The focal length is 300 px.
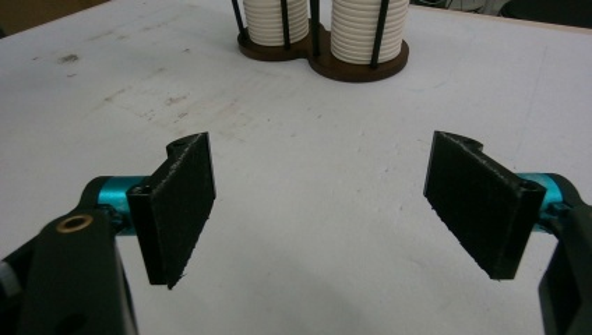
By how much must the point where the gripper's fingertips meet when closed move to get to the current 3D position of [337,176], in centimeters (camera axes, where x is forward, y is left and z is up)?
(10.2, -2.0, 0.0)

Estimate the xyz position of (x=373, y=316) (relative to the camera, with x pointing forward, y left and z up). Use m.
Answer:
(0.149, -0.038, -0.073)

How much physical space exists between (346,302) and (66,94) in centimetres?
35.7

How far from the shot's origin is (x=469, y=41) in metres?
0.341

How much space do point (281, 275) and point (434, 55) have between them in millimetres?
288

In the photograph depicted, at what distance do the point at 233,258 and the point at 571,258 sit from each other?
0.151 meters

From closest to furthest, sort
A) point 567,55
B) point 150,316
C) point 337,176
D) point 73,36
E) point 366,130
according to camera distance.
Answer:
1. point 150,316
2. point 337,176
3. point 366,130
4. point 567,55
5. point 73,36

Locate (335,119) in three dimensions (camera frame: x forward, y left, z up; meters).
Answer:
(0.259, -0.034, 0.041)

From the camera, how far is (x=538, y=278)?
0.155 metres

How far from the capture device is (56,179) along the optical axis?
234 mm

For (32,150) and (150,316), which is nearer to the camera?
(150,316)

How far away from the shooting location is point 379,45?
0.276 m

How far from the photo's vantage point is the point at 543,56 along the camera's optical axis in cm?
30.6

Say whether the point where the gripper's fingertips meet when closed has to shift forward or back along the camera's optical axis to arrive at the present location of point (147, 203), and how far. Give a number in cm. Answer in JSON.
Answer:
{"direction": "back", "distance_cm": 4.4}

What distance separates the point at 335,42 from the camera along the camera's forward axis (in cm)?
30.3

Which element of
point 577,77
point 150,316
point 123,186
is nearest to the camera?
point 123,186

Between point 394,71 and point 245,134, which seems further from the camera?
point 394,71

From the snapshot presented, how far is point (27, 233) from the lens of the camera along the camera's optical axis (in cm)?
19.9

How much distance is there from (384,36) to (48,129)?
326mm

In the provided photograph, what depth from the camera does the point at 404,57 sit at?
0.306 meters

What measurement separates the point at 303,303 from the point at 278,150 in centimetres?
11.9

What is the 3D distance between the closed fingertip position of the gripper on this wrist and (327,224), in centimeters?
8.1

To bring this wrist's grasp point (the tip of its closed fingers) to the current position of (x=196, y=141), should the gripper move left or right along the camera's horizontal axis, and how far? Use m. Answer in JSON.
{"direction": "left", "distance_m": 0.041}

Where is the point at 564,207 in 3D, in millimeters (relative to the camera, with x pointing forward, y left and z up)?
(73, -65, -10)

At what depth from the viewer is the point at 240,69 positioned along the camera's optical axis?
1.101ft

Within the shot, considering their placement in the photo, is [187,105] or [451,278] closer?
[451,278]

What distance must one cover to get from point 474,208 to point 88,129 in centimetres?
31.3
